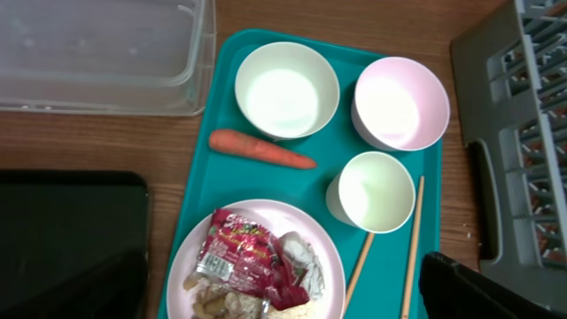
> Does the ray from the fingers go within 2 centimeters of the white bowl @ (286, 88)? Yes or no?
yes
> Looking at the gripper, is the teal tray @ (229, 178) off to its left or its right? Tell me briefly.
It's left for the teal tray @ (229, 178).
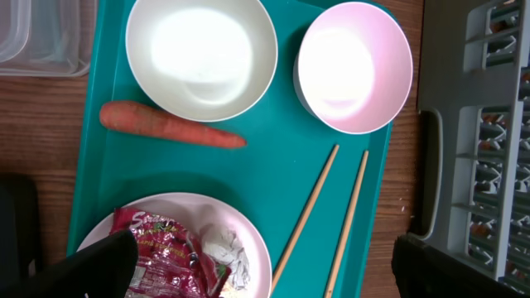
> Looking at the gripper, is the plate @ (194, 209) off to its left or its right? Tell me briefly.
It's left for the plate @ (194, 209).
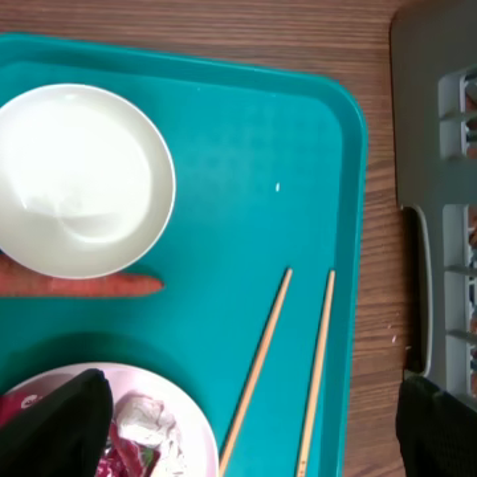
> Looking at the gripper, is the white bowl @ (73, 170) off to its left or its right? Tell me briefly.
It's left for the white bowl @ (73, 170).
